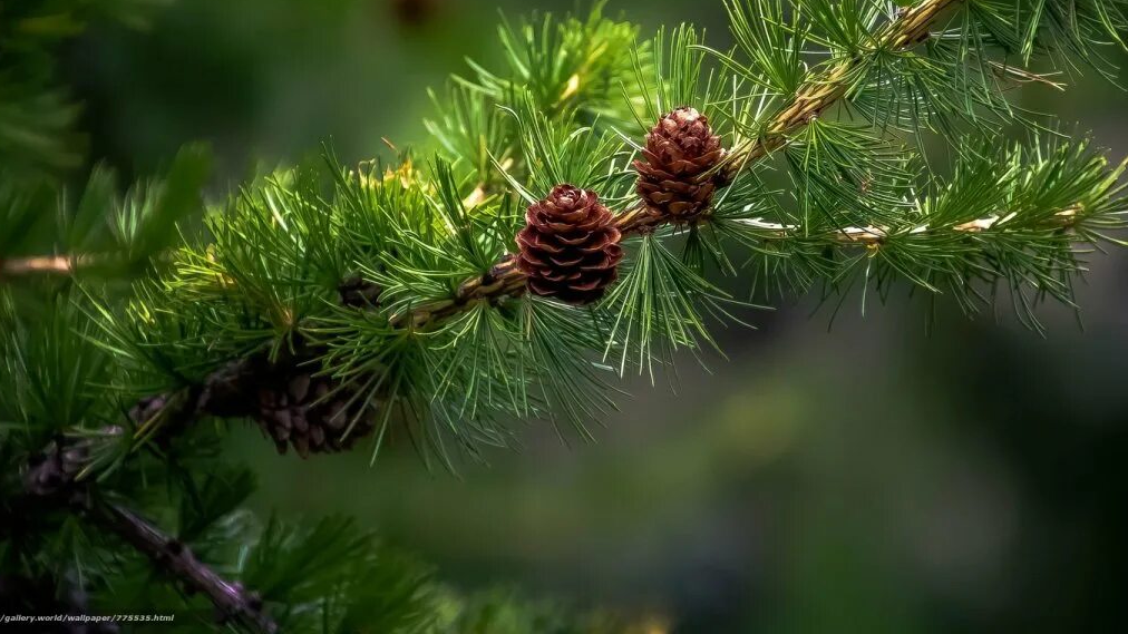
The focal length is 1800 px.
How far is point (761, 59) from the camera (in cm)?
44.8
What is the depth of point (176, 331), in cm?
46.4
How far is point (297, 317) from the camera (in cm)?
44.5
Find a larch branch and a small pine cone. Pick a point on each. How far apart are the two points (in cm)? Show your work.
Larch branch: at (884, 39), depth ≈ 43.8 cm
Small pine cone: at (312, 413), depth ≈ 46.2 cm
Offset across the image ≈ 17.1 cm
Depth offset = 46.2 − 43.8 = 2.4 cm
Straight-line distance = √(offset across the image² + depth offset²) = √(17.1² + 2.4²) = 17.3 cm
